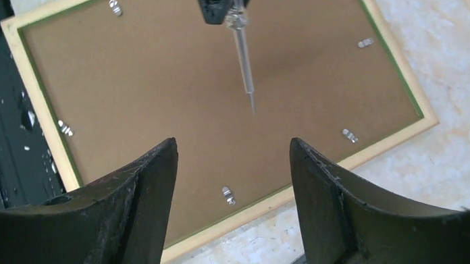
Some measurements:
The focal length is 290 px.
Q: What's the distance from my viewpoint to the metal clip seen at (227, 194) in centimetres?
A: 34.0
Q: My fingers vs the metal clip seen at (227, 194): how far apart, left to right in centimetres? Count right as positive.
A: -1.2
